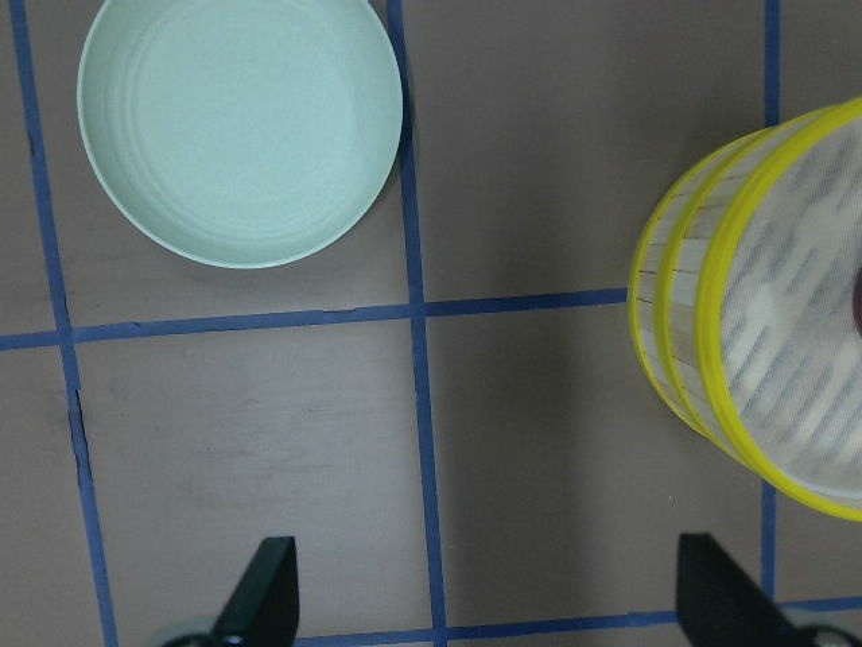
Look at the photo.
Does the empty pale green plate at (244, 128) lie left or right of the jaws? left
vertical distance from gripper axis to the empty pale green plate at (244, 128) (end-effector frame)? up 15.9 cm
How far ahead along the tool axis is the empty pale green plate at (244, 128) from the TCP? approx. 26.5 cm
